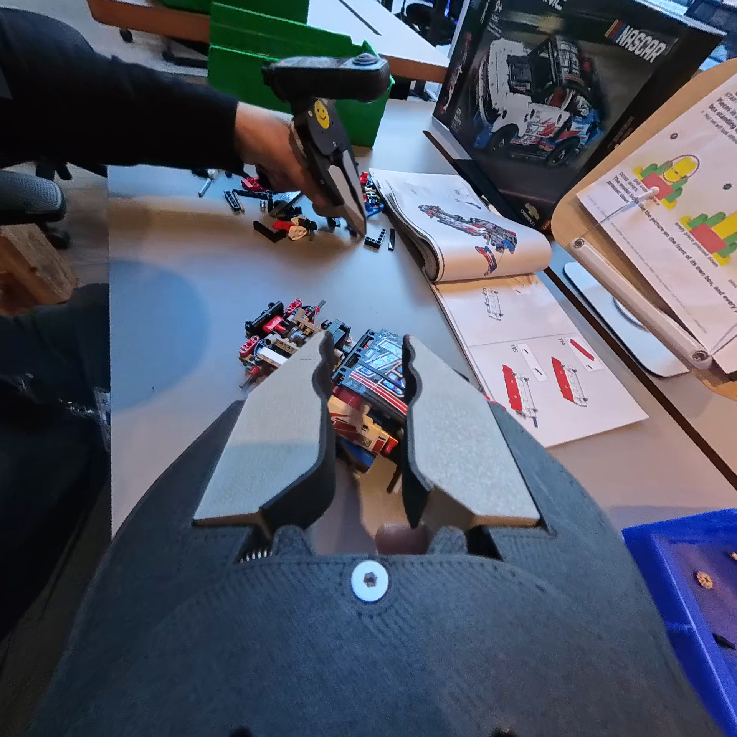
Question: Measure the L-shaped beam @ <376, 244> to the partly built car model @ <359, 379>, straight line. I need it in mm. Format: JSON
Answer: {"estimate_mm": 267}

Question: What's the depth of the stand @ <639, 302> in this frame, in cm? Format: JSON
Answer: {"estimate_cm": 37.1}

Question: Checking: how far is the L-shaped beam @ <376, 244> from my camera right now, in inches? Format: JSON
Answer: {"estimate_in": 17.0}

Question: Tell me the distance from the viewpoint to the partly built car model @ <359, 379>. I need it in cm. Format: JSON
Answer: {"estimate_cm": 23.7}

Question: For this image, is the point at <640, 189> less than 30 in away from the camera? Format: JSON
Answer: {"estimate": true}

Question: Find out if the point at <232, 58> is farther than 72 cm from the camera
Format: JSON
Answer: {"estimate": false}

